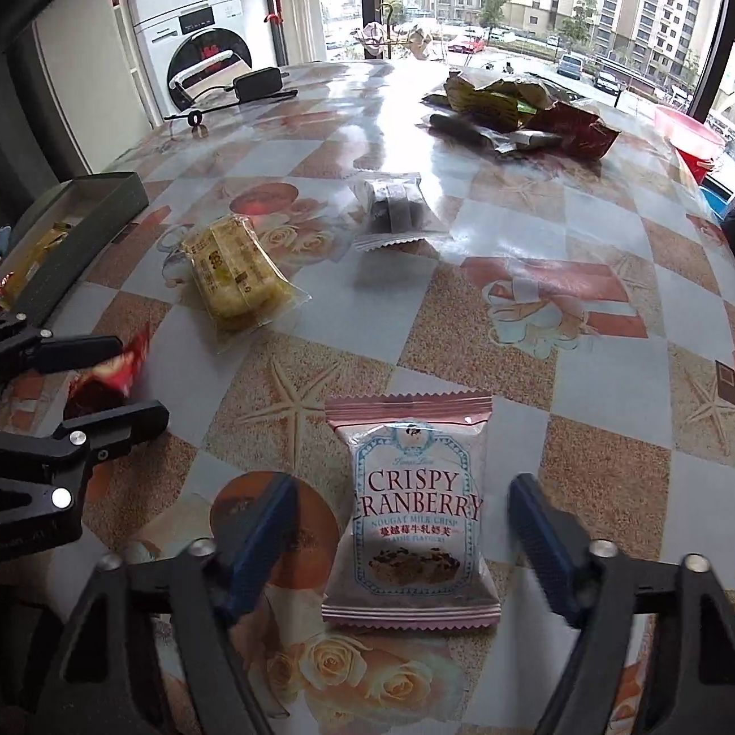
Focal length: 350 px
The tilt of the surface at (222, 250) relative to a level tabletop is 3 degrees.
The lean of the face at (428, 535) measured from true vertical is 84 degrees.
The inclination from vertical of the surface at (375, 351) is 90 degrees.
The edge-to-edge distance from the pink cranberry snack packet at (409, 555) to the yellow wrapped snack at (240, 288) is 54 millimetres.
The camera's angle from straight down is 29 degrees.
